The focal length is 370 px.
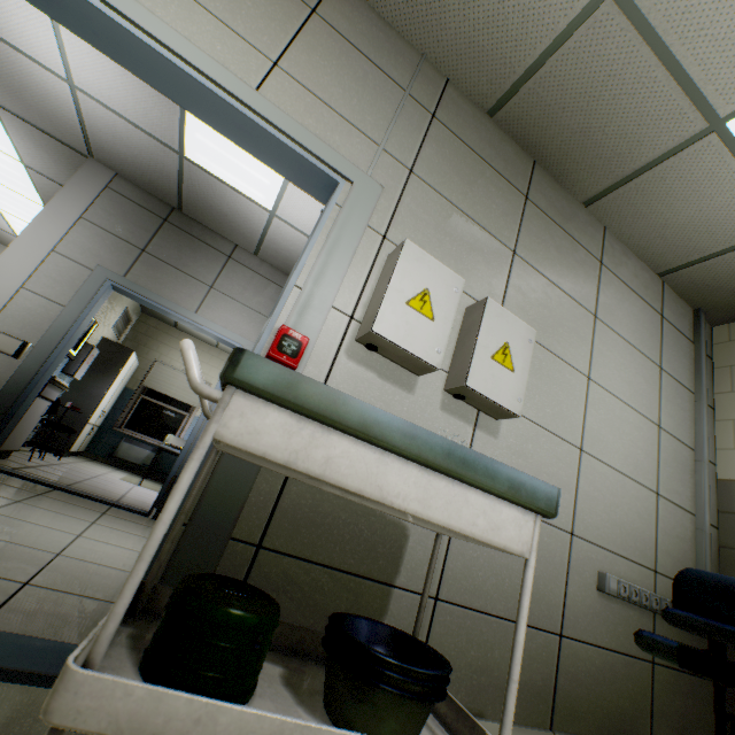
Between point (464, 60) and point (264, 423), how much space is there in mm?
2567

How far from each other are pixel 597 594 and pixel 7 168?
786cm

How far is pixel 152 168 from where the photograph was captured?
4008mm

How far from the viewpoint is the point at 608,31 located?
75.1 inches

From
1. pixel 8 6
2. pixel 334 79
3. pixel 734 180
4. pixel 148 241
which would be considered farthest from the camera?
pixel 148 241

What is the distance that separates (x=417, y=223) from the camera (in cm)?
196

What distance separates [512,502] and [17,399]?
449 cm

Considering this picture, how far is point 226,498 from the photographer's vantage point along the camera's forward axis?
1.26 m

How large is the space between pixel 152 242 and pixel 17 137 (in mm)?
1969

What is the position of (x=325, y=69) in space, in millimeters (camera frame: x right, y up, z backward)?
(-215, 1526, -1882)

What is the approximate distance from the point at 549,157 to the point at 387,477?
271cm

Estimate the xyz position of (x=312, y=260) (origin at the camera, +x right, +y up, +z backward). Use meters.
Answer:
(-0.24, 0.48, -1.63)

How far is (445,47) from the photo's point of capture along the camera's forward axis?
7.20 feet

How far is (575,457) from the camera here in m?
2.18

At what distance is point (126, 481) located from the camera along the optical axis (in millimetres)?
6035

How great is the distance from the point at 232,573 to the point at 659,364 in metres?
3.24

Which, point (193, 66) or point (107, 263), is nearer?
point (193, 66)

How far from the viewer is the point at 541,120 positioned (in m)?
2.37

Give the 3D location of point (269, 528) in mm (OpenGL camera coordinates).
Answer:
(-354, -581, -1324)

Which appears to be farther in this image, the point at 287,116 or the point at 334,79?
the point at 334,79

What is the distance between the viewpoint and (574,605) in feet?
6.35

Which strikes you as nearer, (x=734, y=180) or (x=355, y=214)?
(x=355, y=214)

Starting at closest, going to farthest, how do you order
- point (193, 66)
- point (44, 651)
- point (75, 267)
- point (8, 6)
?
1. point (44, 651)
2. point (193, 66)
3. point (8, 6)
4. point (75, 267)
